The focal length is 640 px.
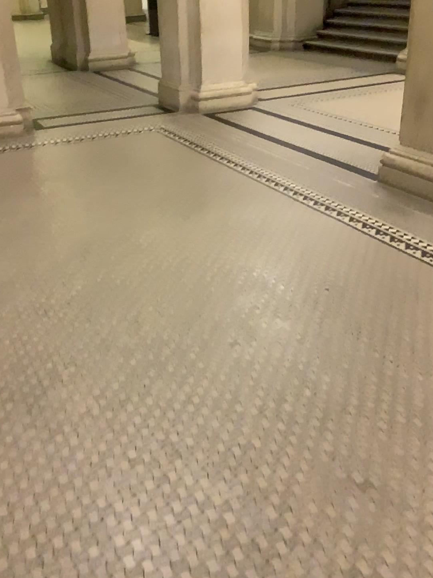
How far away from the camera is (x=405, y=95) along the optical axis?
14.0 ft

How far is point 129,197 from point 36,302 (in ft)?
5.29

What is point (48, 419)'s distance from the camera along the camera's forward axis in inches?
91.6

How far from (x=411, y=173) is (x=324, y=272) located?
1495 mm

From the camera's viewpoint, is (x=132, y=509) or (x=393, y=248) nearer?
(x=132, y=509)

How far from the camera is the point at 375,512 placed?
1.92m

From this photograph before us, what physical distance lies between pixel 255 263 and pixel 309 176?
162 cm

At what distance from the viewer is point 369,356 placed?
2.67m

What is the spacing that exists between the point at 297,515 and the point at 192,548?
0.33 meters

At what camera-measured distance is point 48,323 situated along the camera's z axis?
2950 millimetres

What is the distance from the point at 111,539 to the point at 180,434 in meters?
0.48

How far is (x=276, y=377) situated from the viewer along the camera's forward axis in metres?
2.54

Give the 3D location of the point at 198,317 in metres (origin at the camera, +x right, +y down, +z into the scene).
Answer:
(-0.08, 0.13, 2.97)

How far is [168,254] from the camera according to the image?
3.63 m

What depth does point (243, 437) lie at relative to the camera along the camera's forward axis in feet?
7.29

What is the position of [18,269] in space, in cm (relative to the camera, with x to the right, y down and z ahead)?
(-109, -11, 349)

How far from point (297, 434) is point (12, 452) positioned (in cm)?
98

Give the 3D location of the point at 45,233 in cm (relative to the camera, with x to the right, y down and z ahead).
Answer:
(-107, -35, 396)

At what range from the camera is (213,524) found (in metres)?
1.88
